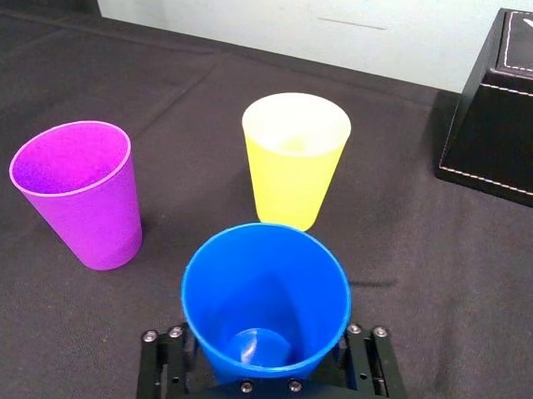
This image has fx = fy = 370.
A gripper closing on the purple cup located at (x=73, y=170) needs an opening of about 5.8 centimeters.
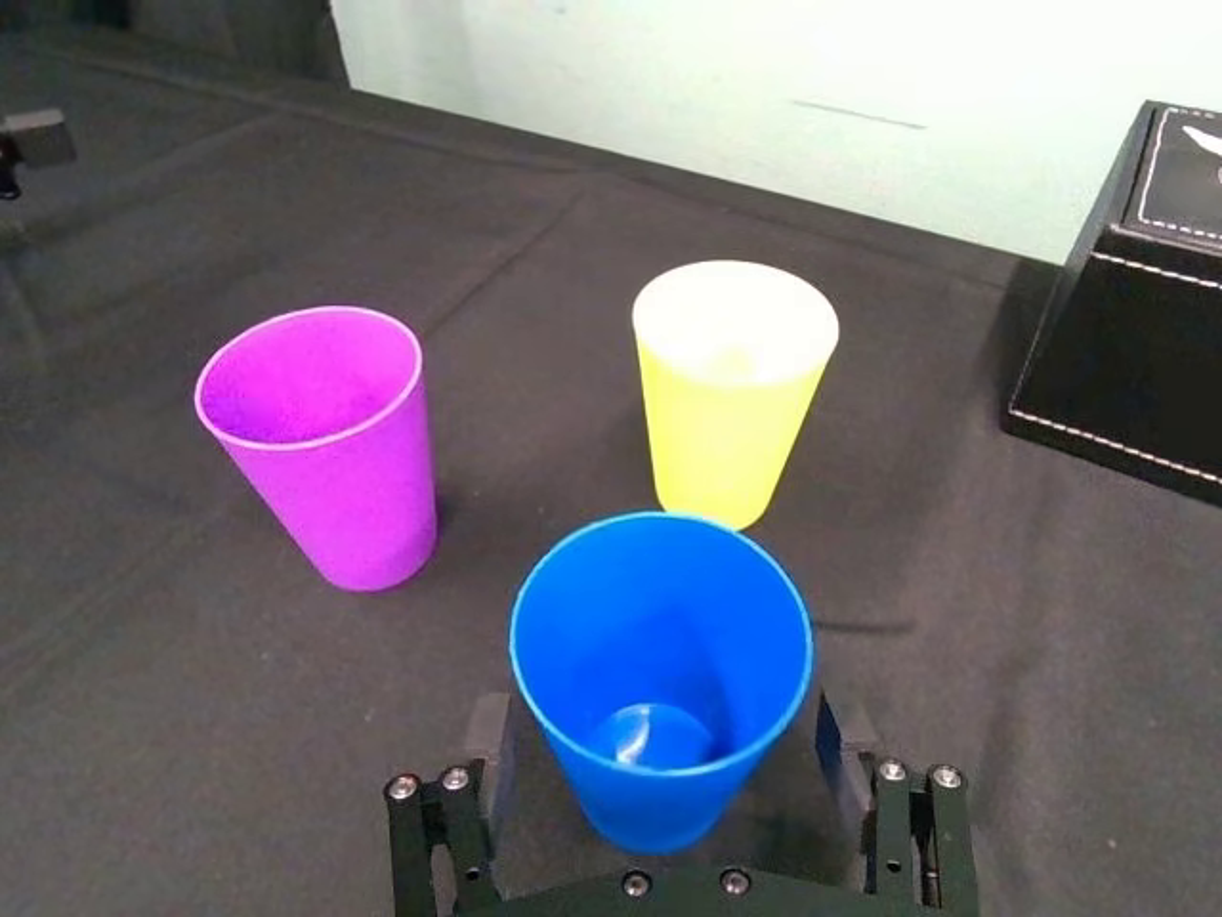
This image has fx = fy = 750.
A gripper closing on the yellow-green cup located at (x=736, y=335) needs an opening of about 5.7 centimeters.
